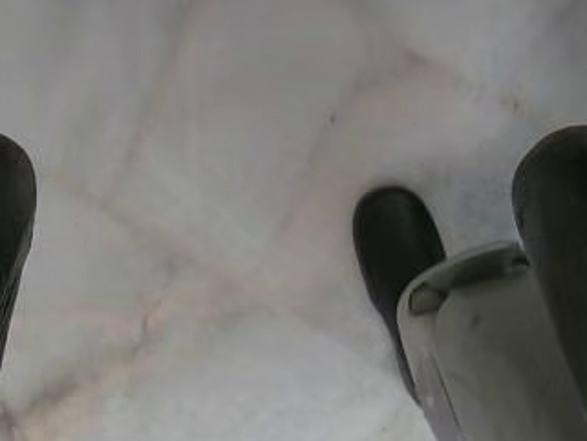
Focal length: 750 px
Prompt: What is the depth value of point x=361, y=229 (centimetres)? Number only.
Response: 62.1

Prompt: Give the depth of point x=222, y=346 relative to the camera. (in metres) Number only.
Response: 0.643

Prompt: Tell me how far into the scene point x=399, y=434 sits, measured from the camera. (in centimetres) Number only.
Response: 65.6

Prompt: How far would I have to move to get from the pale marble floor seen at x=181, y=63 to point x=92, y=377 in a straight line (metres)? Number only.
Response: 0.283

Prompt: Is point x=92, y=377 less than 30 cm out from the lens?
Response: No

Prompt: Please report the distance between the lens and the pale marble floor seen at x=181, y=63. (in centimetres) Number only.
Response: 60.7

